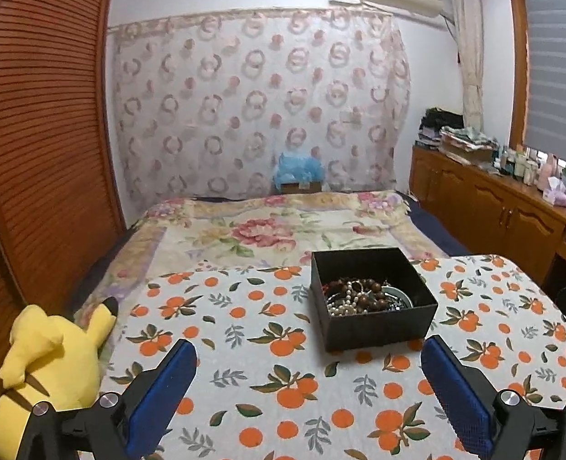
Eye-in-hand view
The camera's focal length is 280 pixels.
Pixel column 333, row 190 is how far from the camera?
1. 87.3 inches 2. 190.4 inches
1. 87.3 inches
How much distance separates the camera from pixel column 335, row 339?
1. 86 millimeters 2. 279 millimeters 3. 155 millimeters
2. 279 millimeters
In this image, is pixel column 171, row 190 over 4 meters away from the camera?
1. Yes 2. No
2. No
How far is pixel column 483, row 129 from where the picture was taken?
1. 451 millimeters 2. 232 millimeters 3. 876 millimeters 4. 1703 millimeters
4. 1703 millimeters
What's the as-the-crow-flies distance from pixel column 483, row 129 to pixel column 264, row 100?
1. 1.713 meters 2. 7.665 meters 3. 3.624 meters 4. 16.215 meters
1. 1.713 meters
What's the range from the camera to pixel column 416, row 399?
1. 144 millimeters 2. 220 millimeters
2. 220 millimeters
